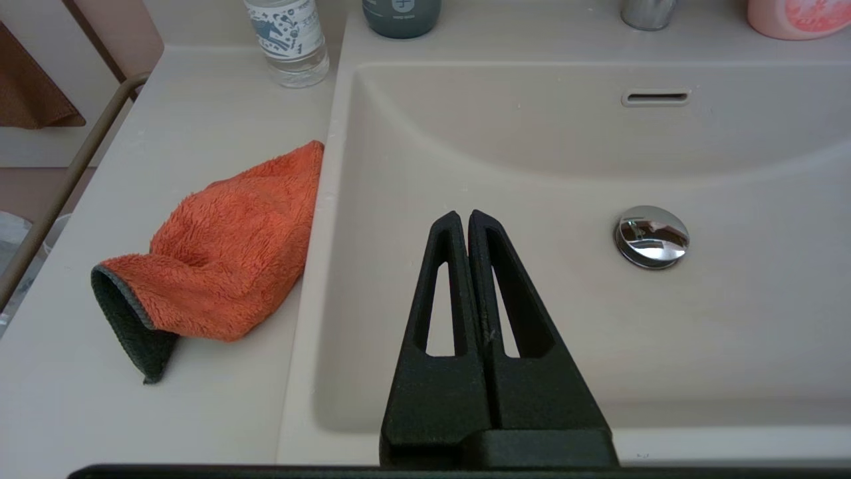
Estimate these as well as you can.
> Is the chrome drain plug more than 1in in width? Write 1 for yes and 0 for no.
1
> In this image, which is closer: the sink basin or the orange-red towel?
The orange-red towel is in front.
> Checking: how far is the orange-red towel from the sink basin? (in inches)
I'd say 12.7in.
